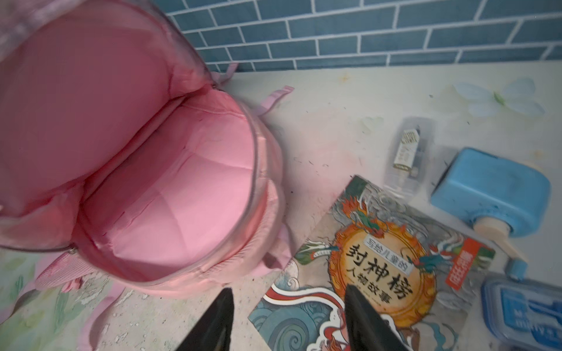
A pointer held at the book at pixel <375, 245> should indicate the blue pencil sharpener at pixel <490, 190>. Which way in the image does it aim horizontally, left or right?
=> right
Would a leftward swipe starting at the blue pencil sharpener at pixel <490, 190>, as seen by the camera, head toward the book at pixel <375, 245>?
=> yes
